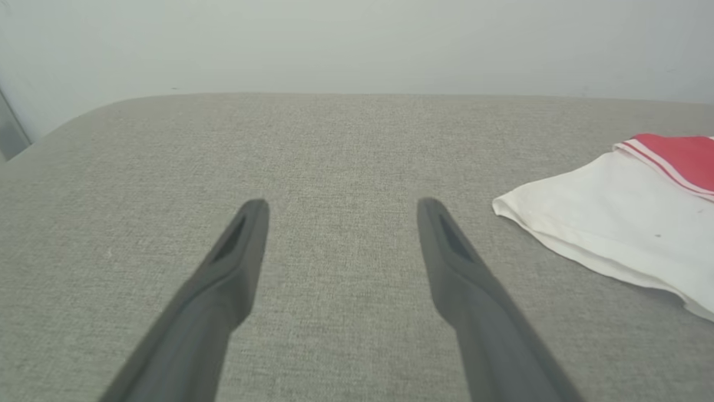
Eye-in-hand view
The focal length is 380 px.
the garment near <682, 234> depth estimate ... 20 centimeters.
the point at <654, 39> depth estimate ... 49 centimeters.
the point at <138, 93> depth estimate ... 62 centimeters.
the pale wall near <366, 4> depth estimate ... 50 centimeters.
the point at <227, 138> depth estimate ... 32 centimeters.
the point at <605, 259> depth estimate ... 20 centimeters.
